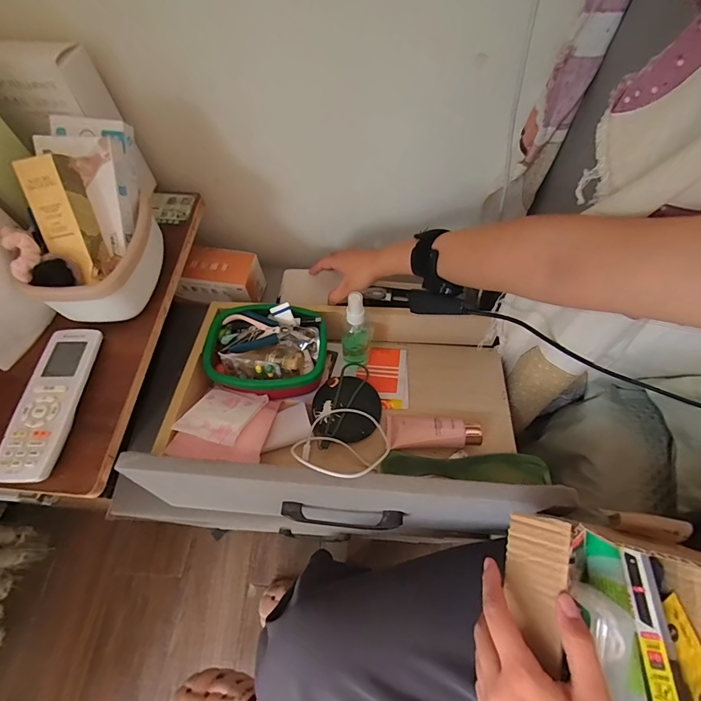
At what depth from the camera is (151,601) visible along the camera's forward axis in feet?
2.782

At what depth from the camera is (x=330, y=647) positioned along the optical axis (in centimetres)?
34.0

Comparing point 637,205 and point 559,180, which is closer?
point 637,205

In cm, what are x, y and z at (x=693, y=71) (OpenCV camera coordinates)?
(20.7, -16.8, 23.4)

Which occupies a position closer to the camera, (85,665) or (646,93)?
(646,93)

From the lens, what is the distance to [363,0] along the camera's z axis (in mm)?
387

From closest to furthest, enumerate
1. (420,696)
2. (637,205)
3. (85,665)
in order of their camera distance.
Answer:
(637,205) < (420,696) < (85,665)

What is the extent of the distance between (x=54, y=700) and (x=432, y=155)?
47.60 inches

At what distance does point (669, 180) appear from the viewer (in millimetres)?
261

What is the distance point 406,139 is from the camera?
529mm

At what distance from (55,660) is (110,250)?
0.908 meters

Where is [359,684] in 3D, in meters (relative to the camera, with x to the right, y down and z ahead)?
(0.008, 0.286, 0.332)

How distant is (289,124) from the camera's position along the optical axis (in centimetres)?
58.0

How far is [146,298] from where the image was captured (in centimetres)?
45.0

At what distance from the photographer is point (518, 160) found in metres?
0.474

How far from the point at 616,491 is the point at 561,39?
0.512m

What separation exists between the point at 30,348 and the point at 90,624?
2.422 ft

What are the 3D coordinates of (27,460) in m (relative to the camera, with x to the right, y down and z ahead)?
(-0.290, 0.099, 0.348)

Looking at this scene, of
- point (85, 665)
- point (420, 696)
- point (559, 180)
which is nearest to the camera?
point (420, 696)

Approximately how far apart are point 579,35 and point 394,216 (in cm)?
31.0

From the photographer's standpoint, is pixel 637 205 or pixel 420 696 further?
pixel 420 696

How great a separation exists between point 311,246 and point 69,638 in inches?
37.75

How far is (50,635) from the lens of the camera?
817 mm
